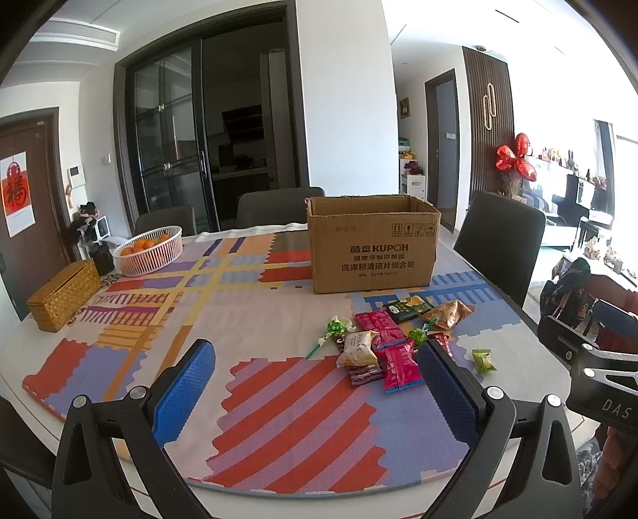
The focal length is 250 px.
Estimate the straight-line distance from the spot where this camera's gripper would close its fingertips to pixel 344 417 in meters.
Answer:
0.161

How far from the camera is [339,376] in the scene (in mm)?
284

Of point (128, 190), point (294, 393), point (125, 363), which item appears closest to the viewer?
point (294, 393)

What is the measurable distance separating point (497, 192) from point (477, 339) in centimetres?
275.3

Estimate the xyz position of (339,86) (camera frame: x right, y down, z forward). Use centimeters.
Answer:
(14.6, -113.8, 119.5)

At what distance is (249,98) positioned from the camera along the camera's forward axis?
2810 mm

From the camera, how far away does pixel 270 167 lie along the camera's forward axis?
1.687m

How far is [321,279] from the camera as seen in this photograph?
1.415 feet

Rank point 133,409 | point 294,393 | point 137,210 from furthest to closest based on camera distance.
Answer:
1. point 137,210
2. point 294,393
3. point 133,409

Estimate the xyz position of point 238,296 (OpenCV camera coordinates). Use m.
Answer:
(-0.151, 0.048, 0.462)

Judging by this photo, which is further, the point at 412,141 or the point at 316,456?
the point at 412,141

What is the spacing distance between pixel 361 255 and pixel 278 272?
208mm

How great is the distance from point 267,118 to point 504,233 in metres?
1.635

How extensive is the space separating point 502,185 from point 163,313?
312.5cm

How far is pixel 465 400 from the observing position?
6.0cm

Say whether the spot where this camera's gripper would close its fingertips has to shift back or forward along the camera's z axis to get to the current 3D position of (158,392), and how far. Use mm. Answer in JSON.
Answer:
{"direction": "back", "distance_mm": 68}

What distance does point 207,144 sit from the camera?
145.6 centimetres

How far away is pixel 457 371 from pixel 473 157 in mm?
2786

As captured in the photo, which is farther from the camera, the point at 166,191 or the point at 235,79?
the point at 235,79

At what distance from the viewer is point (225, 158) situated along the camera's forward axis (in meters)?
3.344

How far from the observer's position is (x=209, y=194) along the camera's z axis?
161.6 centimetres

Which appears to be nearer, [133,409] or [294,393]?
[133,409]

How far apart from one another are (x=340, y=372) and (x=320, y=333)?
8.1 cm

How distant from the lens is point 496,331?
1.005ft

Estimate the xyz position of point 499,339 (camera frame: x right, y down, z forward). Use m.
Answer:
(0.285, 0.105, 0.291)

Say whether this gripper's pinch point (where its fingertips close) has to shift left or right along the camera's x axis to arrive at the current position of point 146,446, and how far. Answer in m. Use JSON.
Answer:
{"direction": "left", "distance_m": 0.044}

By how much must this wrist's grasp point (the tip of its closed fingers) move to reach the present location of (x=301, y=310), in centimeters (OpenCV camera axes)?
(-2.5, 3.0, 28.1)
